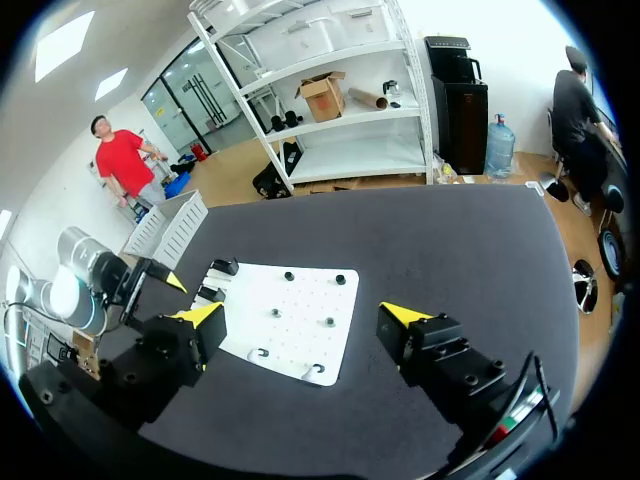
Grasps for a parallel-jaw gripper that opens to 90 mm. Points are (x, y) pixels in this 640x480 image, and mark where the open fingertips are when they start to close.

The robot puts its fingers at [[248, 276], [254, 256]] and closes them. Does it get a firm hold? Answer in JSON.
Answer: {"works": false, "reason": "misses"}

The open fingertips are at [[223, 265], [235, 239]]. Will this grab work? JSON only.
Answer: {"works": false, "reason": "finger_hits_object"}

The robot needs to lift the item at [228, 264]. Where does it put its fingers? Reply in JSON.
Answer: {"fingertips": [[221, 281], [230, 256]]}

